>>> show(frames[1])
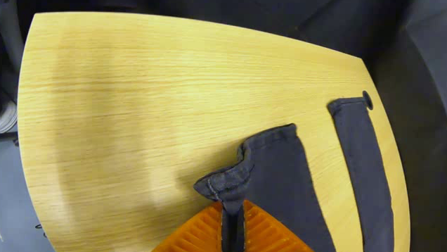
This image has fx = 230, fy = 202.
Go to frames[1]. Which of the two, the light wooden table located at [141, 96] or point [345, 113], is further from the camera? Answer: point [345, 113]
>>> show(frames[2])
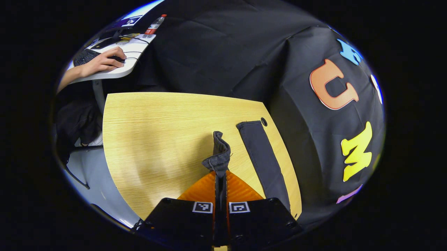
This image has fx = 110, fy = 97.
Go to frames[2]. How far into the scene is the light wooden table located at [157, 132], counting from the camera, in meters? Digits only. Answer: 0.205
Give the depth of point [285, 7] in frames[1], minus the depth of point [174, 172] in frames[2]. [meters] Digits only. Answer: 0.428
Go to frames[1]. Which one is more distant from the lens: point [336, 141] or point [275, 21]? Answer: point [275, 21]
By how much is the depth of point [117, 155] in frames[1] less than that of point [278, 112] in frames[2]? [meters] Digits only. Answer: 0.483
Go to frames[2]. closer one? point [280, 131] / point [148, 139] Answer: point [148, 139]
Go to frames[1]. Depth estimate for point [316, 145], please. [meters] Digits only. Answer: 0.280
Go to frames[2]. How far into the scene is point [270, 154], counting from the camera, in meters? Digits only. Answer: 0.447
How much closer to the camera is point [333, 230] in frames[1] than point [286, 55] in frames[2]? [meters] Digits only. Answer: 0.208
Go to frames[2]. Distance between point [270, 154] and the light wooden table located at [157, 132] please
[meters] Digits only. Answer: 0.442
